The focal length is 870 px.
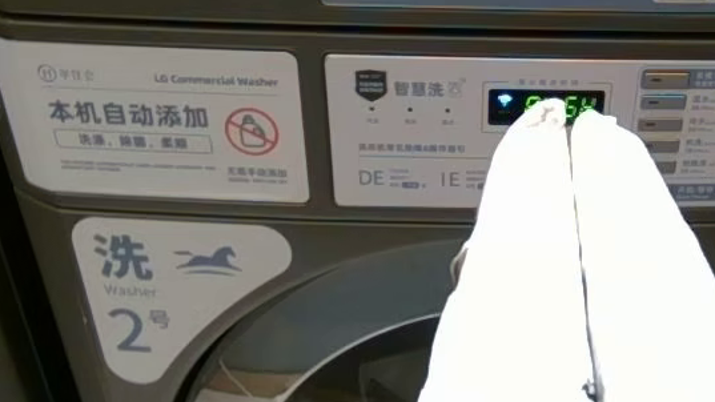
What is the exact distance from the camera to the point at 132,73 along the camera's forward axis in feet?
1.75

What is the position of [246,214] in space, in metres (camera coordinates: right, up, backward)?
(-0.067, -0.008, -0.574)

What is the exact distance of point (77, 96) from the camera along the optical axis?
548mm

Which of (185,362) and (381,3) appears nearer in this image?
(381,3)

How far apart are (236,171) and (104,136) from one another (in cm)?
8.1

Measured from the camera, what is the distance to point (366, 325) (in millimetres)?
626

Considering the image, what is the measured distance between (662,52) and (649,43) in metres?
0.01

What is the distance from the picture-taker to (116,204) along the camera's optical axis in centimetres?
58.6

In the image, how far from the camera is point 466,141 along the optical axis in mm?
526

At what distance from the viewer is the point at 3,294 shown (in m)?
0.70

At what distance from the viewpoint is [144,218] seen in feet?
1.93

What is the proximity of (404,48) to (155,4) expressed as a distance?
0.458 ft

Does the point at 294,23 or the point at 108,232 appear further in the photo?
the point at 108,232

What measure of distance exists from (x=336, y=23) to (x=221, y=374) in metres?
0.29

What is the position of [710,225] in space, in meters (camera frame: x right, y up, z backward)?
(0.232, -0.016, -0.547)

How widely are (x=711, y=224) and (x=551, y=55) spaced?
0.538 feet

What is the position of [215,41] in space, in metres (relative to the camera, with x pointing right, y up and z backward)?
(-0.078, 0.091, -0.515)

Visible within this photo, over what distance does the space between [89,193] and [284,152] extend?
0.437 feet

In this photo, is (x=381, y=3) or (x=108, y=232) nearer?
(x=381, y=3)

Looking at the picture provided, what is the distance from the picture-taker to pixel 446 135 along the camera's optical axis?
1.723 feet

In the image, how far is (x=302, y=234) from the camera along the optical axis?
1.892 feet
